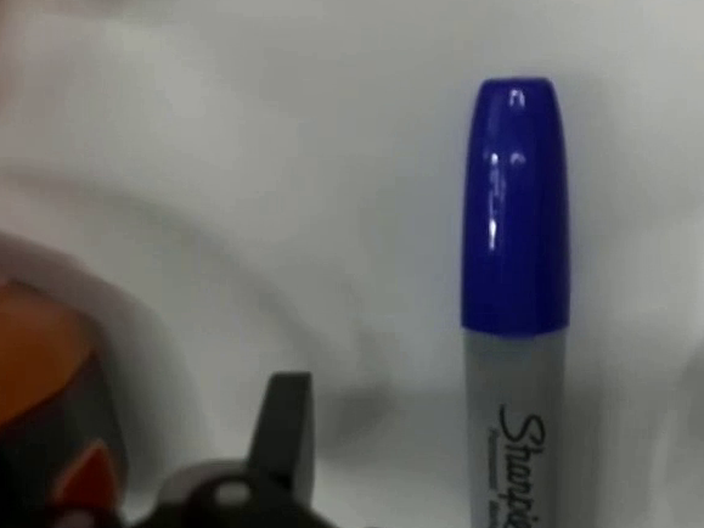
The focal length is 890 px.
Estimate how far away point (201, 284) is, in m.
0.19
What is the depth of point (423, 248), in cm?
18.4
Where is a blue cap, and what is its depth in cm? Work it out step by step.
Pixel: (518, 195)
Opposite edges: (515, 78), (515, 336)
Size in the image = 336 - 78 = 258 px
True size ≈ 4.7 cm
Depth = focal length · true size / size in the image = 890 · 4.7 / 258 = 16.2 cm
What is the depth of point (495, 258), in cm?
16.5
